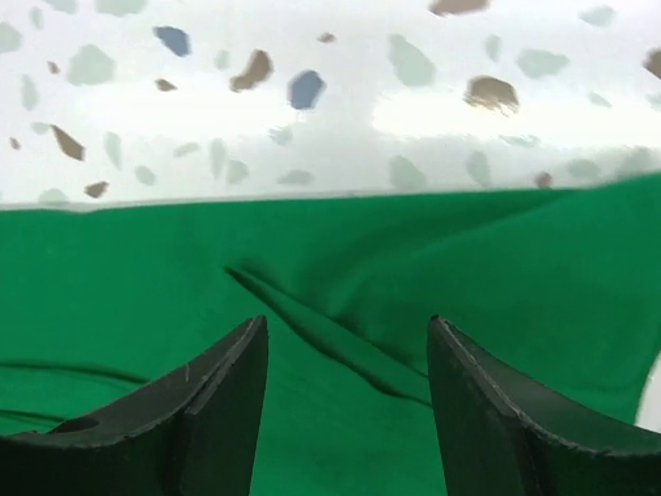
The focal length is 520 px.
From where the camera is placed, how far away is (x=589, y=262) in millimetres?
174

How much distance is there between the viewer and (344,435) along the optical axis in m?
0.206

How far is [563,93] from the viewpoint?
0.601 feet

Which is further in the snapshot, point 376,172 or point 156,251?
point 156,251

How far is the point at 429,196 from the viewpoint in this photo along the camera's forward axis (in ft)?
0.643

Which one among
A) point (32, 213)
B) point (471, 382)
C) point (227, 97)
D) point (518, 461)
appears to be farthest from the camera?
point (32, 213)

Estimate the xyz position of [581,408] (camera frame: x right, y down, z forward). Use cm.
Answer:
(4.1, 2.6, 8.1)

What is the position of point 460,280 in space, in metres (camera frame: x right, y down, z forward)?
(0.048, 0.012, 0.190)

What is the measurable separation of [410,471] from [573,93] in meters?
0.157

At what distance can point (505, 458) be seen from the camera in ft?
0.241

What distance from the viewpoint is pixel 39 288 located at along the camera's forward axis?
0.236 m

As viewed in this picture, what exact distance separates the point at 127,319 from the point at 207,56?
0.384 ft

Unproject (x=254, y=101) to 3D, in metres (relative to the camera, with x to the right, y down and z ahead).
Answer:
(-0.030, -0.057, 0.206)

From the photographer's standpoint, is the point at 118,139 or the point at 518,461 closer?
the point at 518,461

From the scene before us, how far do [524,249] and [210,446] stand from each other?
0.134 m

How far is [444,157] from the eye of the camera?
195mm

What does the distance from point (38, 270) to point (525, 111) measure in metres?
0.216

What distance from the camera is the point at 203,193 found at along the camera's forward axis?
0.216m

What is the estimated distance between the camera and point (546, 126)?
18.6 centimetres

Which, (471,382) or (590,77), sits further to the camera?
(590,77)

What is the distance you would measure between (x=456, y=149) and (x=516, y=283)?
55mm

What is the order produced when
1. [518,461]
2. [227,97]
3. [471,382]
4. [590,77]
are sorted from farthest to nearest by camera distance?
1. [227,97]
2. [590,77]
3. [471,382]
4. [518,461]

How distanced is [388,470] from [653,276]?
0.401ft
